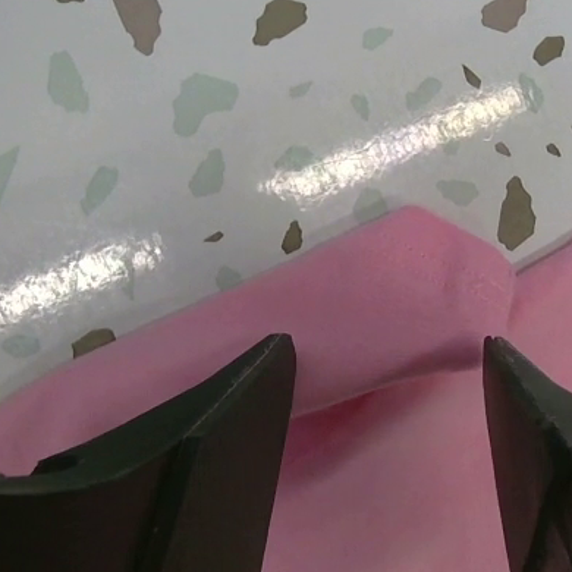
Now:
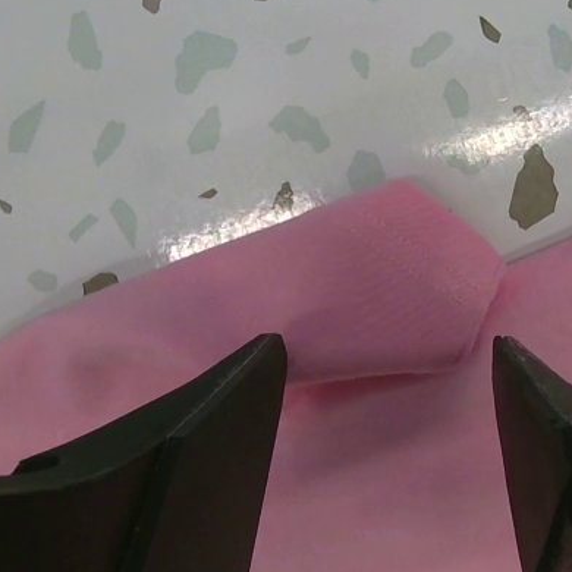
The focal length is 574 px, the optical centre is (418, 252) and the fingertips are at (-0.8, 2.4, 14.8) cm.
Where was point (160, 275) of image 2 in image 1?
[164, 324]
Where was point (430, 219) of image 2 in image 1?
[446, 236]
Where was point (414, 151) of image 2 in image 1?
[413, 186]
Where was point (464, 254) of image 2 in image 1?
[482, 261]
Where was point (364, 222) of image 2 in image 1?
[379, 246]
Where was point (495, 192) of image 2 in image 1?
[484, 220]
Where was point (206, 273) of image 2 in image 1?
[214, 318]
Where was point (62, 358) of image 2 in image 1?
[62, 419]
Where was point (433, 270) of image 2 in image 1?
[455, 277]
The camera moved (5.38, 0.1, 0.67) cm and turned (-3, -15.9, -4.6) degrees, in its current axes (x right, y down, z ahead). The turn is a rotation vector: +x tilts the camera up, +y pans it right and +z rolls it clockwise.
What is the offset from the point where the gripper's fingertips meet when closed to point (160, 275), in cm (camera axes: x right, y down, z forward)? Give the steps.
Match in image 1: (164, 324)
Lens distortion: small
With the camera's turn undone = (164, 324) rotated by (3, 15.9, 4.6) degrees = (335, 276)
Disparity in x = 335 - 160 = 175 px
Pixels from centre = 335 - 418 = -83 px
Depth = (focal length × move right - pixels from centre × move ahead) / disparity = (574 × 5.38 - (-83) × 0.67) / 175 = (3088.12 - (-55.61)) / 175 = 3143.73 / 175 = 18.0 cm
Right of the camera = (x - centre x) × depth / focal length = (160 - 418) × 18.0 / 574 = -8.1 cm
Down from the camera = (y - centre y) × depth / focal length = (275 - 252) × 18.0 / 574 = 0.7 cm
Offset = (right, down, depth) - fingertips = (-8.1, 0.7, 18.0) - (-0.8, 2.4, 14.8) = (-7.3, -1.7, 3.2) cm
Between the fingers? no
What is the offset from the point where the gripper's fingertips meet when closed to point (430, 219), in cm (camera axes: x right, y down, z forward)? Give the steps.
Match in image 1: (446, 236)
Lens distortion: small
With the camera's turn undone = (446, 236) rotated by (3, 15.9, 4.6) degrees = (615, 213)
Disparity in x = 615 - 430 = 185 px
Pixels from centre = 615 - 418 = 197 px
Depth = (focal length × move right - pixels from centre × move ahead) / disparity = (574 × 5.38 - 197 × 0.67) / 185 = (3088.12 - 131.99) / 185 = 2956.13 / 185 = 16.0 cm
Right of the camera = (x - centre x) × depth / focal length = (430 - 418) × 16.0 / 574 = 0.3 cm
Down from the camera = (y - centre y) × depth / focal length = (219 - 252) × 16.0 / 574 = -0.9 cm
Offset = (right, down, depth) - fingertips = (0.3, -0.9, 16.0) - (-0.8, 2.4, 14.8) = (1.1, -3.3, 1.2) cm
Between the fingers? no
